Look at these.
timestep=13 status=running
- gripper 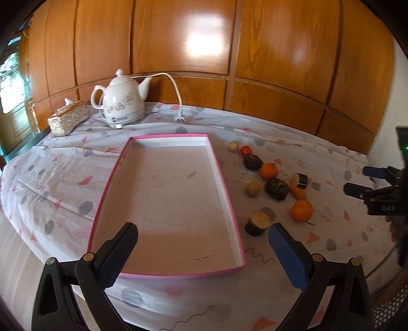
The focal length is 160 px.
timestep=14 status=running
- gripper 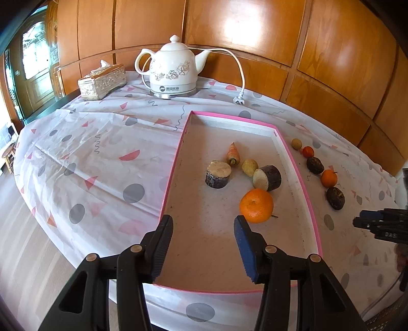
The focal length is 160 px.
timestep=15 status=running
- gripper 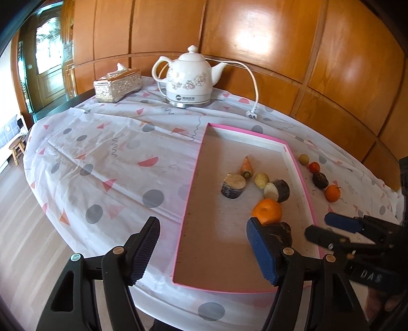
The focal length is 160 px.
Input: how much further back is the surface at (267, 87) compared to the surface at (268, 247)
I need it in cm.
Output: 35.6 centimeters, approximately.
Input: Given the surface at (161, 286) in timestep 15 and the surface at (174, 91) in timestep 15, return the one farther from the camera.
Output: The surface at (174, 91) in timestep 15 is the farther one.
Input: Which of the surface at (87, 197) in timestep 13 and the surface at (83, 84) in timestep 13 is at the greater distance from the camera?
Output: It would be the surface at (83, 84) in timestep 13.
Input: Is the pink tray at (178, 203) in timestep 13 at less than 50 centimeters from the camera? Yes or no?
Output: Yes
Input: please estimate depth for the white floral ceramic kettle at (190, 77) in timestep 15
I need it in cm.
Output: Somewhere near 37.0 centimeters.
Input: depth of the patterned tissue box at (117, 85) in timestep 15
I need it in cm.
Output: About 41.9 centimeters from the camera.
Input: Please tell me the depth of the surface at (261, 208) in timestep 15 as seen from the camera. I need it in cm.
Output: I'd say 18.5 centimeters.
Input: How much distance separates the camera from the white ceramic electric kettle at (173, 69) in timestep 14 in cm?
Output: That's 34.1 centimeters.
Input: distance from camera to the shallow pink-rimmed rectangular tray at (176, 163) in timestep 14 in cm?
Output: The shallow pink-rimmed rectangular tray at (176, 163) in timestep 14 sits about 20.3 centimeters away.
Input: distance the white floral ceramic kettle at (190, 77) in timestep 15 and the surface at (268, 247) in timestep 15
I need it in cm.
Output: Around 43.5 centimeters.
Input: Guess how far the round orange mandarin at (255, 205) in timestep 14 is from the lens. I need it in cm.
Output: Roughly 16.3 centimeters.
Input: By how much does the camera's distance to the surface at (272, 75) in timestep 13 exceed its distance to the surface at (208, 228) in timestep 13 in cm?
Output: The surface at (272, 75) in timestep 13 sits 19.6 centimeters further back.
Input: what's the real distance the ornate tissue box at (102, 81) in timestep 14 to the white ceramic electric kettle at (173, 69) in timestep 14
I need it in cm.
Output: Best guess: 27.2 centimeters.
